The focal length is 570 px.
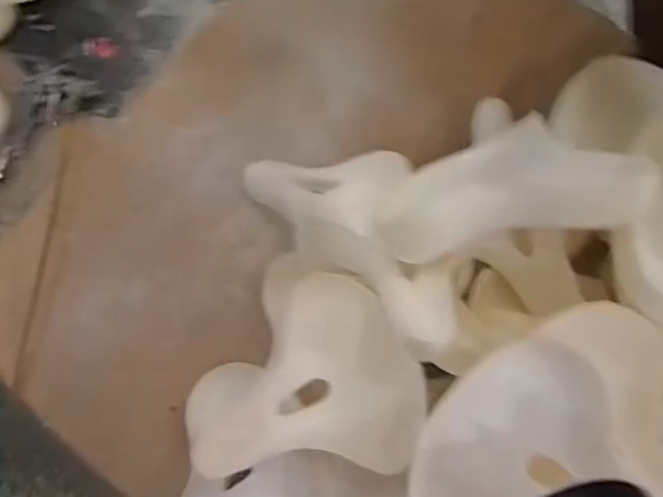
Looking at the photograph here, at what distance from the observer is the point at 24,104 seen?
38.07 inches

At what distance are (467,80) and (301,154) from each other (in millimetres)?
275

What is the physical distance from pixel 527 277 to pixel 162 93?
633 millimetres

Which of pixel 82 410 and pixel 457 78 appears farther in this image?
pixel 457 78

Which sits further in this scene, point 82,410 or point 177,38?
point 177,38

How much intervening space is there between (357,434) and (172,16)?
2.658 feet

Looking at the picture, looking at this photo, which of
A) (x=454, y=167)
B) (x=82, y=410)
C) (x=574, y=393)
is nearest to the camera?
(x=574, y=393)

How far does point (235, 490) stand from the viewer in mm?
664

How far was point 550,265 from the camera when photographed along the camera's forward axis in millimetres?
718

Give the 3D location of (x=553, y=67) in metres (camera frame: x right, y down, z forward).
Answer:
(0.294, -0.237, 0.833)

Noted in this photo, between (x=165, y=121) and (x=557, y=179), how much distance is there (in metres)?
0.606

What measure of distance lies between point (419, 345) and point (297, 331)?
0.422 ft

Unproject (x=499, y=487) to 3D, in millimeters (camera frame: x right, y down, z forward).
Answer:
(156, 225, 526)

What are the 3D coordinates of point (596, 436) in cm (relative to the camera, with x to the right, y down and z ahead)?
(23.9, 17.2, 52.1)

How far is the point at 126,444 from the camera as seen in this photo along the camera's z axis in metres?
0.779

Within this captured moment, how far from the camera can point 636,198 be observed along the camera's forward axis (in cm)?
52.5

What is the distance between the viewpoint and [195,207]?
86.8cm

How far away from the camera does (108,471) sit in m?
0.767

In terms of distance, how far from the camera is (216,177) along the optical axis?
2.903 ft

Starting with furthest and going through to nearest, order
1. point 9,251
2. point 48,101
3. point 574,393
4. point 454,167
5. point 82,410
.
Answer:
point 48,101 → point 9,251 → point 82,410 → point 454,167 → point 574,393

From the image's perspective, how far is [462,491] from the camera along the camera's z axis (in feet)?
1.759

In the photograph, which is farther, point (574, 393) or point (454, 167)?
point (454, 167)

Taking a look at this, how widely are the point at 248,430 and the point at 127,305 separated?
34.7 centimetres
